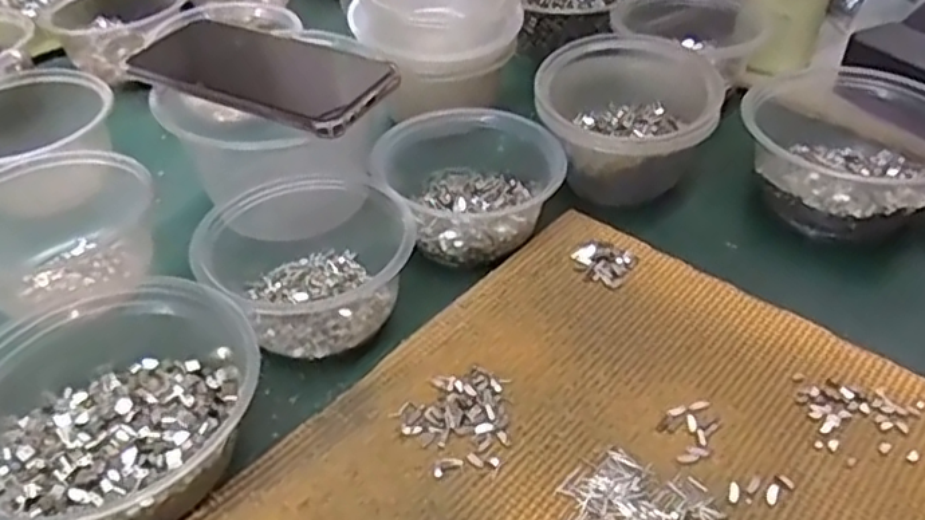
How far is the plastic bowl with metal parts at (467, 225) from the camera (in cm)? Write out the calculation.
Endpoints: (369, 169), (567, 169)
Physical span ~ 12.5 cm
Span in pixels = 567 - 369 = 198 px
Focal length ~ 790 px
Distance from the camera = focal length * physical span / span in pixels = 790 * 12.5 / 198 = 49.9 cm
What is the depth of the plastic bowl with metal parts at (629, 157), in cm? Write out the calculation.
Endpoints: (533, 90), (726, 90)
Physical span ~ 12.8 cm
Span in pixels = 726 - 533 = 193 px
Distance from the camera = focal length * physical span / span in pixels = 790 * 12.8 / 193 = 52.4 cm
